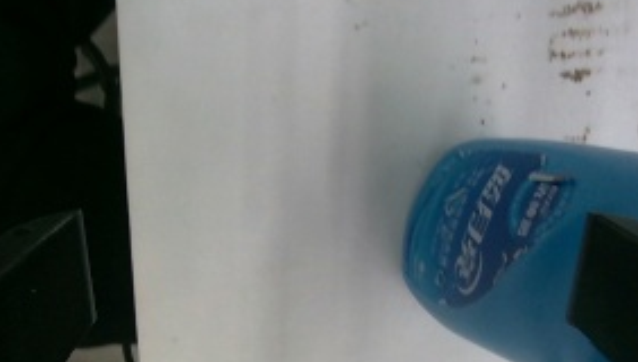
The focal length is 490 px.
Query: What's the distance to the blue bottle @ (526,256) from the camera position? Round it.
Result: Somewhere near 6 inches.
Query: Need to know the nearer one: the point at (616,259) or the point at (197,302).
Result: That would be the point at (616,259).
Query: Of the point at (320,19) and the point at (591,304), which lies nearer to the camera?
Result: The point at (591,304) is in front.
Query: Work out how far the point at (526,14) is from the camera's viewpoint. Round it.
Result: Depth: 10 inches.
